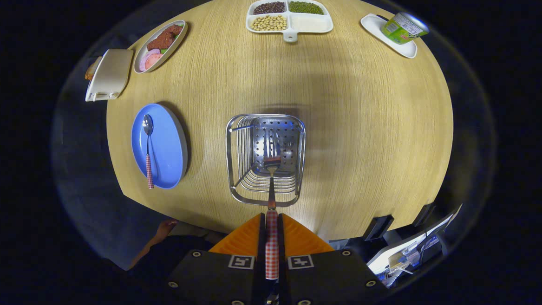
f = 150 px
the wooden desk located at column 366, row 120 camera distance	8.0 in.
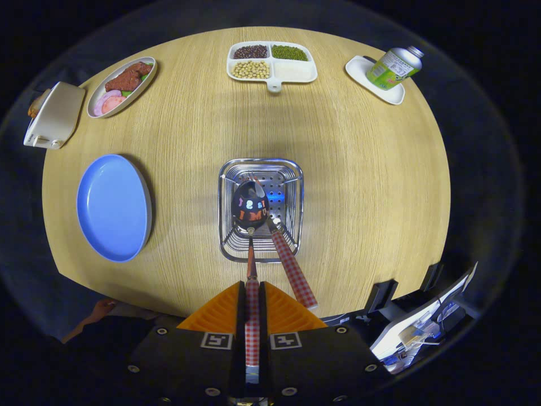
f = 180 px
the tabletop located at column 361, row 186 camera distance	10.4 in.
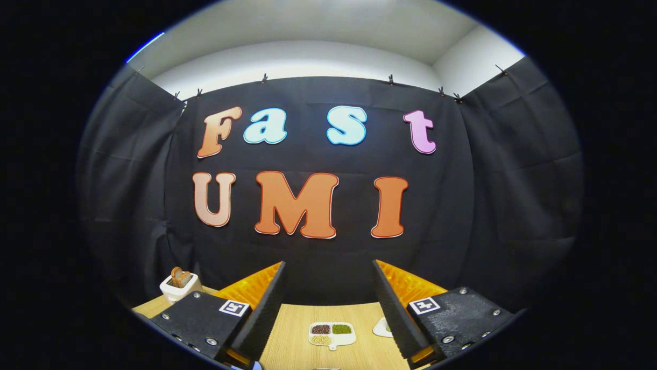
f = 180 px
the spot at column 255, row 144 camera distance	27.3 in.
